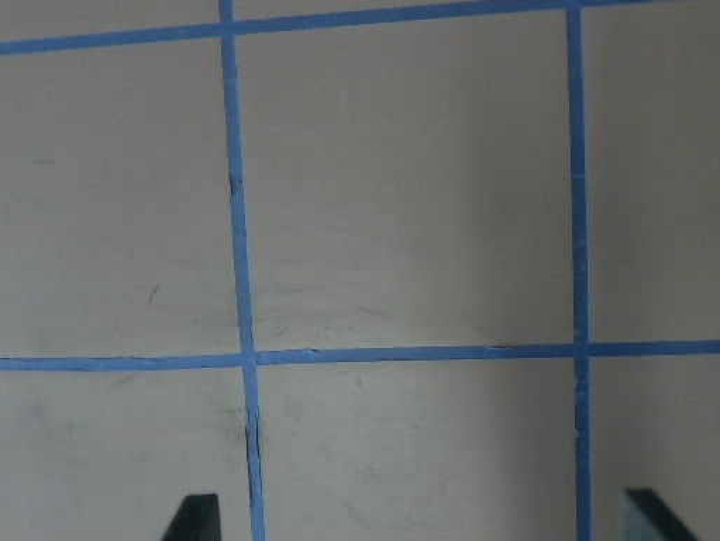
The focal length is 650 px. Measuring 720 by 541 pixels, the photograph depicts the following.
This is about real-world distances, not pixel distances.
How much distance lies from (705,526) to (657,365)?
0.393 feet

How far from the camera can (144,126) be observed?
1.565 ft

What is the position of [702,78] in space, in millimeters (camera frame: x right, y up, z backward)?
(228, 128, -430)

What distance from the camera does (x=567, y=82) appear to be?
440mm

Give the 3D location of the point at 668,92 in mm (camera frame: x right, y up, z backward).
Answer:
(206, 119, -433)

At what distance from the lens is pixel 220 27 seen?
464 millimetres

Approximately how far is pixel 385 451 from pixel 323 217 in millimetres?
177

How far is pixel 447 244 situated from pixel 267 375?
0.164 m

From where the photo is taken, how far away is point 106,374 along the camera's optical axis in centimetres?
49.7

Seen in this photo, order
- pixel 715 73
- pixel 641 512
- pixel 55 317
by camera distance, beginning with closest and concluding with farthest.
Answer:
pixel 641 512, pixel 715 73, pixel 55 317

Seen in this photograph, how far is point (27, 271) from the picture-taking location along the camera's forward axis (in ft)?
1.633

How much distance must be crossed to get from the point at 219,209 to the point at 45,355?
0.587 feet

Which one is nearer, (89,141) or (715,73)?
(715,73)

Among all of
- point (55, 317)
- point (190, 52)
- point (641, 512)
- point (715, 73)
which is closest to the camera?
point (641, 512)

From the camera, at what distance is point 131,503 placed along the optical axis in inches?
19.87

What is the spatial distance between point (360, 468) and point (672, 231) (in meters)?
0.277

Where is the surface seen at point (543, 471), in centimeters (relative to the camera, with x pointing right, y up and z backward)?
(13.1, -14.4, -46.5)

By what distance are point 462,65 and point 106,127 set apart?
0.262 m

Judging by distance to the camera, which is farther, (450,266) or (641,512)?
(450,266)

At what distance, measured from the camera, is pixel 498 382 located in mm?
464

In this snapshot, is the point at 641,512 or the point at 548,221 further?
the point at 548,221

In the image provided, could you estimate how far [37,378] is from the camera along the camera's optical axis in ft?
1.655

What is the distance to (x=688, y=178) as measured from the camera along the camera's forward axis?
1.433 ft
